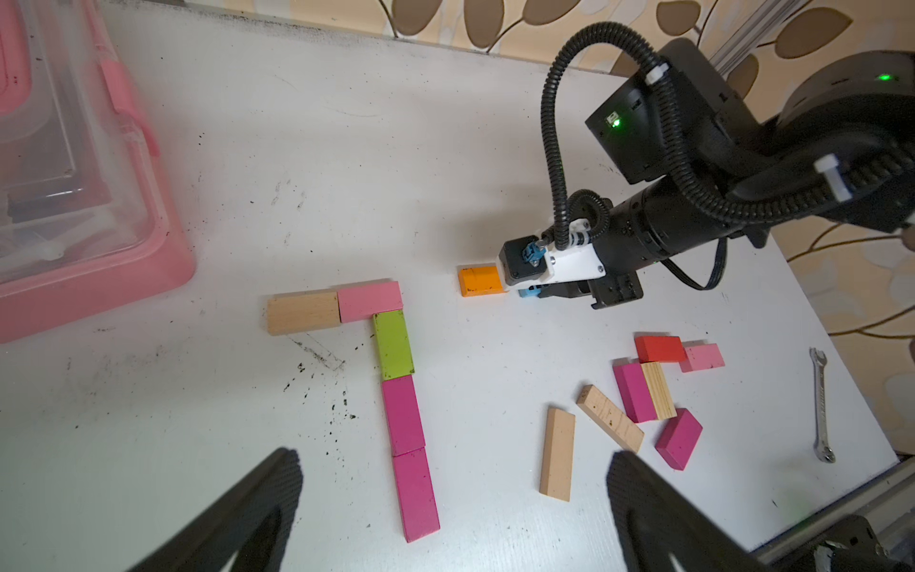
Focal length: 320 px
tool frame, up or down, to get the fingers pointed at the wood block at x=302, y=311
down

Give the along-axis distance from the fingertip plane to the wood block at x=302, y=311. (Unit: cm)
18.6cm

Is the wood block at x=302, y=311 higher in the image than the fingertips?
yes

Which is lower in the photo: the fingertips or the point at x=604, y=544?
the point at x=604, y=544

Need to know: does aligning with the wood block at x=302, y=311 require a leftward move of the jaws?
yes

